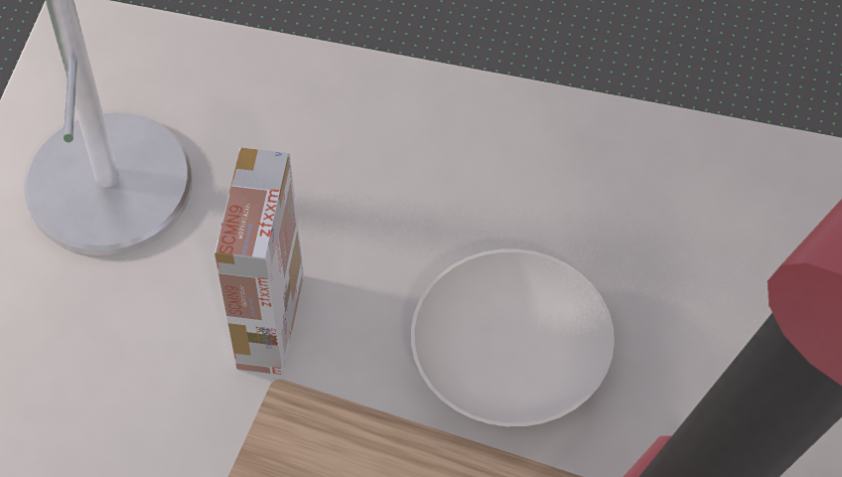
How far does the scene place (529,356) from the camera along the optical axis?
144.5cm

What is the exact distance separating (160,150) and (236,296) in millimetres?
243

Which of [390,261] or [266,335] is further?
[390,261]

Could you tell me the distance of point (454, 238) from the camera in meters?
1.51

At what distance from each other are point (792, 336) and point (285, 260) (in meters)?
0.58

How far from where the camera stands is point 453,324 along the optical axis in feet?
4.77

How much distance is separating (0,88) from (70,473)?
1.32 m

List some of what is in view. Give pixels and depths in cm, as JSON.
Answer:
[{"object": "box", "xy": [260, 260], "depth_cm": 129.7}]

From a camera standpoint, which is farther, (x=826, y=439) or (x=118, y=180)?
(x=118, y=180)

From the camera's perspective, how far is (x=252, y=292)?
52.66 inches

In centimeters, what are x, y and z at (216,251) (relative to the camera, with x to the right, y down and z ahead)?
(-14.5, 1.0, 129.8)

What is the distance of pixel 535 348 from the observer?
57.06 inches

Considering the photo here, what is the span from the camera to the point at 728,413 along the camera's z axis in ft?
3.34

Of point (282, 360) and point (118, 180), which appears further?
point (118, 180)

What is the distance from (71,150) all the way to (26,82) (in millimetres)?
98

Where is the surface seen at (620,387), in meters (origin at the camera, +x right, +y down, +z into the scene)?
(0.156, 0.117, 1.435)

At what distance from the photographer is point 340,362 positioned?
144.8cm

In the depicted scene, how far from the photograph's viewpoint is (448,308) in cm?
145.5
